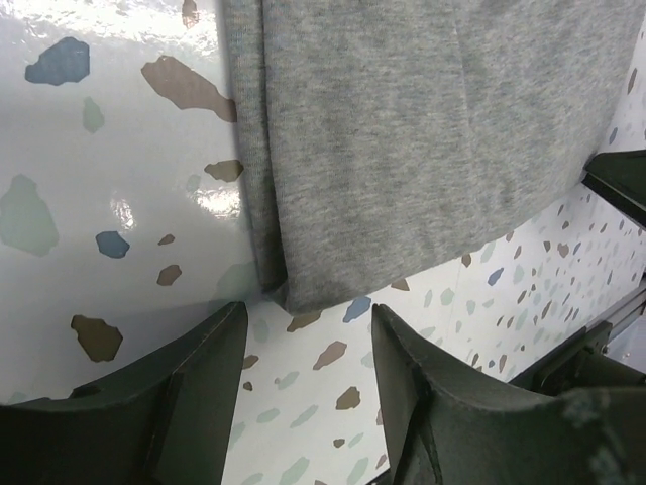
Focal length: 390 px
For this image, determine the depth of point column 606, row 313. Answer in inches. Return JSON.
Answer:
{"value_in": 20.4}
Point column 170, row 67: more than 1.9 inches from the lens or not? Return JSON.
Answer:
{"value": true}
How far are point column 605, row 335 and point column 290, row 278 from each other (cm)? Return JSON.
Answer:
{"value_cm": 52.4}
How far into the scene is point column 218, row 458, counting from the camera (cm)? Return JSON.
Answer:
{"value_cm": 10.7}
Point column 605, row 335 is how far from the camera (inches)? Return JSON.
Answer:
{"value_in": 19.8}
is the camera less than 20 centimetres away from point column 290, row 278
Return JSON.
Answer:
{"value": true}
